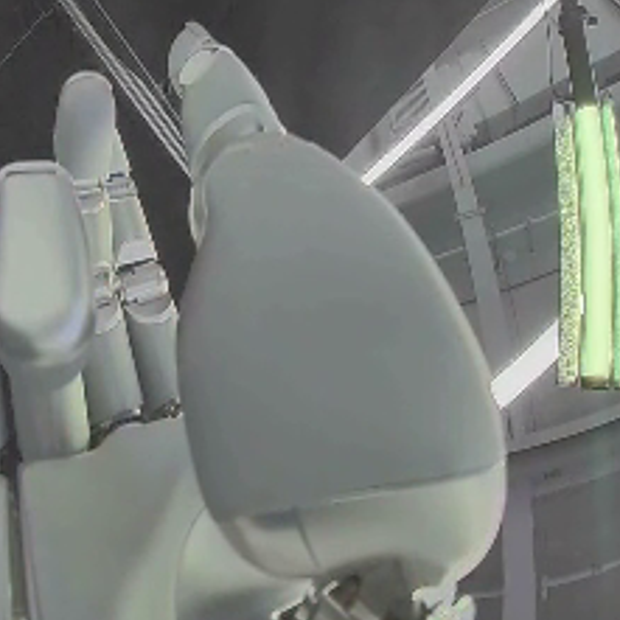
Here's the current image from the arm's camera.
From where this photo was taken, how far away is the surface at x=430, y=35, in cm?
Around 131.8 cm.

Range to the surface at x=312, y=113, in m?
I'd say 1.391 m.

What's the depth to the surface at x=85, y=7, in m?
Close to 0.853 m.

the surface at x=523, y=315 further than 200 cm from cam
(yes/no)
Yes.

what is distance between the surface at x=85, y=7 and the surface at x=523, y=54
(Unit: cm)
About 342.6 cm, straight-line.

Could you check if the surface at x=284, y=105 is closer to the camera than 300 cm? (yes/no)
Yes.

